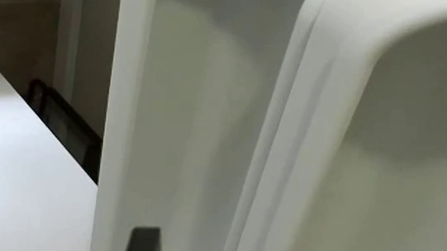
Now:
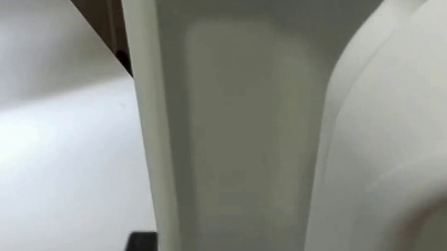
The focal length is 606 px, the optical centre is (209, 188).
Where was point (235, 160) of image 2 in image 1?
[163, 131]
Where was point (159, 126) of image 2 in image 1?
[132, 68]
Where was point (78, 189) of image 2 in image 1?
out of view
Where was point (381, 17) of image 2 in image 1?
out of view
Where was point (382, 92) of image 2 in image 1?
out of view
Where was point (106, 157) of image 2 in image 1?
out of view
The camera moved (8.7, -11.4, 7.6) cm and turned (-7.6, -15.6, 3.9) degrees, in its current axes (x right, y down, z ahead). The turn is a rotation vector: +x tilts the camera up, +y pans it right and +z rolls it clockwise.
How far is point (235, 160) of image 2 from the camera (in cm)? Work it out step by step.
In image 1: (163, 131)
Lens distortion: small
Without the rotation = (163, 131) rotated by (7.6, 15.6, -3.9) degrees = (324, 44)
Parallax in y = 44 - 160 = -116 px
Pixels from centre = 44 - 188 = -144 px
Depth = (focal length * move down - pixels from centre * move ahead) / parallax = (606 * (-11.4) - (-144) * 7.6) / (-116) = (-6908.4 - (-1094.4)) / (-116) = -5814 / (-116) = 50.1 cm
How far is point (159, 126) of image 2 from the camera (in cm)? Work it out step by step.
In image 1: (132, 68)
Lens distortion: small
Without the rotation = (132, 68) rotated by (7.6, 15.6, -3.9) degrees = (287, -19)
Parallax in y = -19 - 126 = -145 px
Pixels from centre = -19 - 188 = -207 px
Depth = (focal length * move down - pixels from centre * move ahead) / parallax = (606 * (-11.4) - (-207) * 7.6) / (-145) = (-6908.4 - (-1573.2)) / (-145) = -5335.2 / (-145) = 36.8 cm
